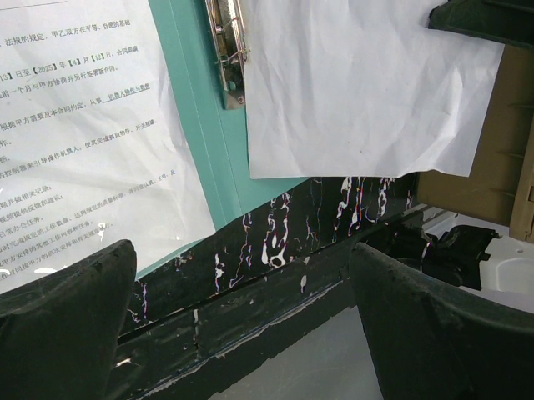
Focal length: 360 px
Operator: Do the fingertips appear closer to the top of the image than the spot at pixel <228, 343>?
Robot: yes
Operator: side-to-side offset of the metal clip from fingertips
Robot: left: 1.0 cm
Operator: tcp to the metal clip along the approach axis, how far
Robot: 21.1 cm
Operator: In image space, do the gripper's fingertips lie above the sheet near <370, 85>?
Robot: no
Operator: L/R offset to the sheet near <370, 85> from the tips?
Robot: right: 10.8 cm
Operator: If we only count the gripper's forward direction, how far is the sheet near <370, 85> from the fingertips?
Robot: 19.3 cm
